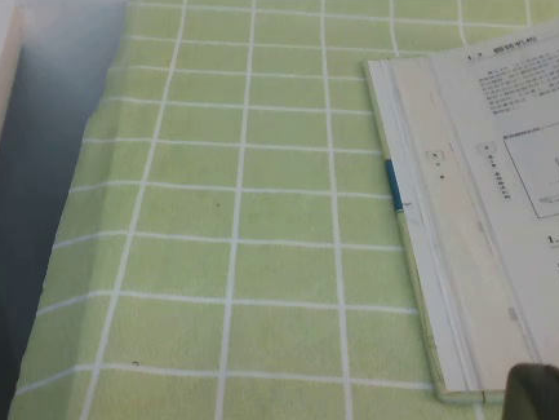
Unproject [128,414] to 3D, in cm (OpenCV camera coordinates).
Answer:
(-5.5, 7.4, 28.1)

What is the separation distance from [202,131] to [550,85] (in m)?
0.195

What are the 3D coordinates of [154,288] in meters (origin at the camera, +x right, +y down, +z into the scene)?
(-0.053, 0.034, 0.330)

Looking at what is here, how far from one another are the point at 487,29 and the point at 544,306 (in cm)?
26.4

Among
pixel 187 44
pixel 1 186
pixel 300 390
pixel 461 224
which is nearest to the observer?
pixel 300 390

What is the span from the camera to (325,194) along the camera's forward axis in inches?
15.24

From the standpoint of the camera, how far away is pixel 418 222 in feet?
1.205

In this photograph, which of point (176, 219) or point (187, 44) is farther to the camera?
point (187, 44)

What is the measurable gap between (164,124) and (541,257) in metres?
0.208

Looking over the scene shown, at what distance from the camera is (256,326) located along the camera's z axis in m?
0.317

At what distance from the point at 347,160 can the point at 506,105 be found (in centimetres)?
9.8

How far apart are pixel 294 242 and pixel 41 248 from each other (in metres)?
0.399

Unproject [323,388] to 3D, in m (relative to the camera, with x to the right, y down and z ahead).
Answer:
(0.017, 0.067, 0.294)

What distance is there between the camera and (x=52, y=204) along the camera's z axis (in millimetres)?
662

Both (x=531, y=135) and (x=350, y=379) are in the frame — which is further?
(x=531, y=135)

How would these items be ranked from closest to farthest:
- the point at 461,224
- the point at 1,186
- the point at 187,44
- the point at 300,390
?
1. the point at 300,390
2. the point at 461,224
3. the point at 187,44
4. the point at 1,186

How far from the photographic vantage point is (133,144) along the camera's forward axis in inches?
16.27

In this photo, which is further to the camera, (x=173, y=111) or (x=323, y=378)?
(x=173, y=111)

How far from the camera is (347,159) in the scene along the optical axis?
16.15 inches

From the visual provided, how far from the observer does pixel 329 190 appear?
389 millimetres

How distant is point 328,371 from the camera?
30.1 cm

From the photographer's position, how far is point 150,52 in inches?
19.39

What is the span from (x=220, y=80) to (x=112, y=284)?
0.180 metres
